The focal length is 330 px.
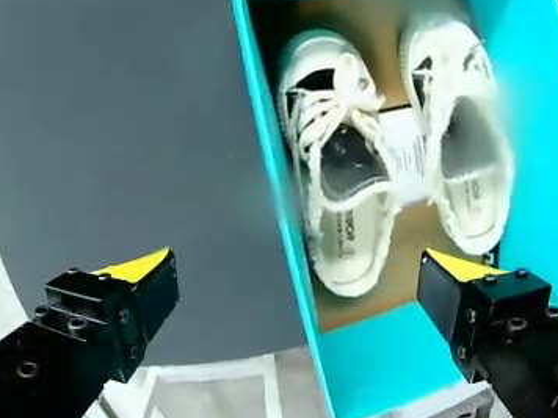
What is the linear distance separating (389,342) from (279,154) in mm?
254

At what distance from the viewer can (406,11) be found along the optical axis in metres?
0.304

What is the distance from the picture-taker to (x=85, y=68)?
0.303 metres

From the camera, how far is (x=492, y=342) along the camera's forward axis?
67 mm

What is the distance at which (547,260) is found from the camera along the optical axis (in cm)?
27.8

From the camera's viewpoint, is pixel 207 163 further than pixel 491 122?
Yes

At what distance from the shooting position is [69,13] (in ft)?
0.928

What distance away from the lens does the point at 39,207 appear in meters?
0.339

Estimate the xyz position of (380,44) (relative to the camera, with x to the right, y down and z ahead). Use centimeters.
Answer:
(11.0, -17.6, 31.5)

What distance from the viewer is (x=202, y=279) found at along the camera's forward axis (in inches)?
14.67

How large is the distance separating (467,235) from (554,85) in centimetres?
18.8

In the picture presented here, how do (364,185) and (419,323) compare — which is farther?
(419,323)

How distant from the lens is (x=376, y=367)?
31.2 centimetres

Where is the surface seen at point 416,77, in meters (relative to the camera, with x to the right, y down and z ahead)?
(0.134, -0.124, 0.284)

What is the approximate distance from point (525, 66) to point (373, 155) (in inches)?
7.84

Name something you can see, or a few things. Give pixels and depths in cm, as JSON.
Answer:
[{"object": "teal shoebox", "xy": [535, 83], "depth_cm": 23.9}, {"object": "shoe", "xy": [339, 169], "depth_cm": 23.6}]

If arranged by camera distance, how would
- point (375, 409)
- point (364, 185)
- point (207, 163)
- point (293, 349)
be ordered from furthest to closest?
1. point (293, 349)
2. point (207, 163)
3. point (375, 409)
4. point (364, 185)

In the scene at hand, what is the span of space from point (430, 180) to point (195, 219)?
24.2 centimetres
